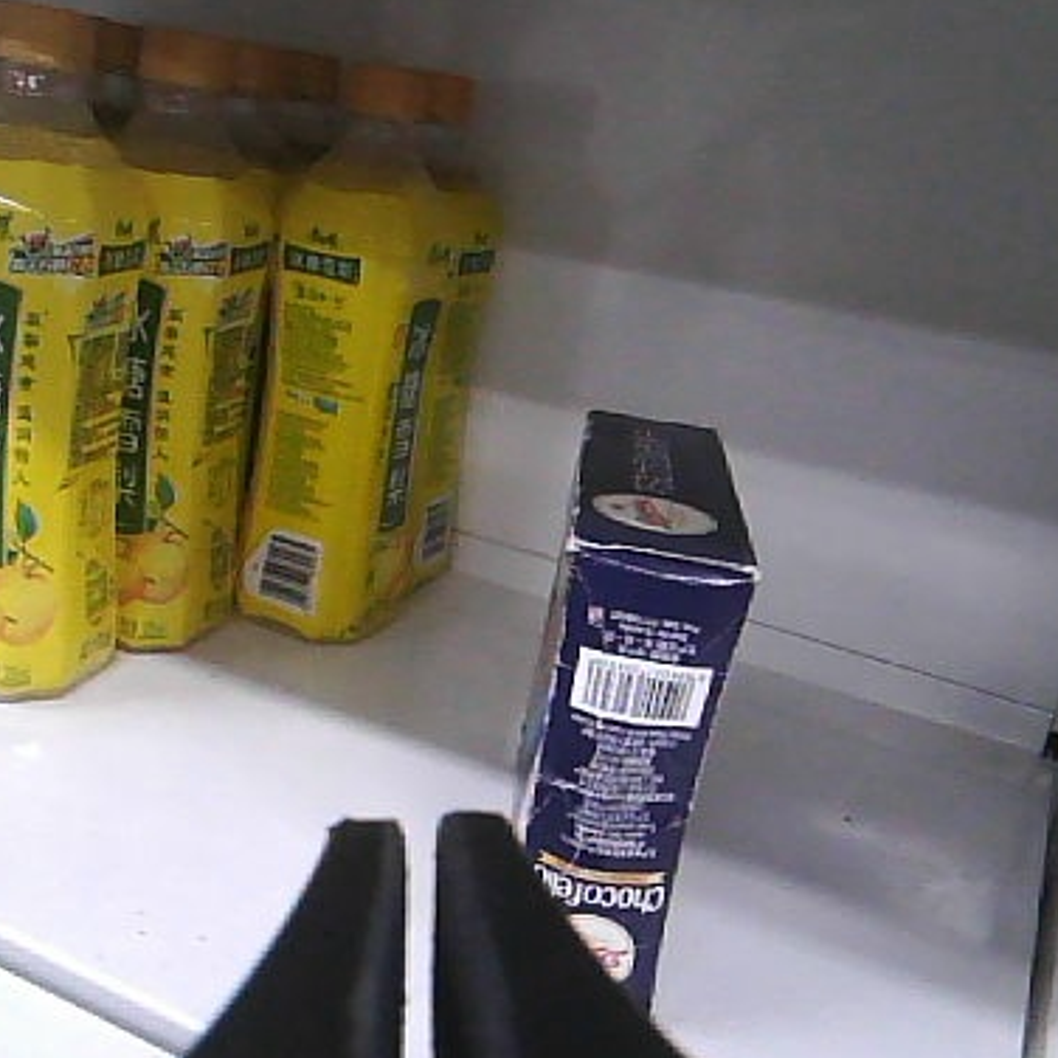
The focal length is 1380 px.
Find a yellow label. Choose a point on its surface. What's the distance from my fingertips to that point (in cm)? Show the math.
Where the fingertips would meet: pixel (413, 922), depth ≈ 12.0 cm
Yellow label: pixel (192, 370), depth ≈ 47.6 cm
Forward = object depth - fingertip depth = 47.6 - 12.0 = 35.6 cm
Right of the fingertips ≈ -7.6 cm
Down from the fingertips ≈ -10.1 cm
Straight-line distance = √(forward² + right² + down²) = √(35.6² + (-7.6)² + (-10.1)²) = 37.8 cm
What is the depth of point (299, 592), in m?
0.54
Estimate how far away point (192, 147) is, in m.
0.47
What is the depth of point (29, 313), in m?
0.41
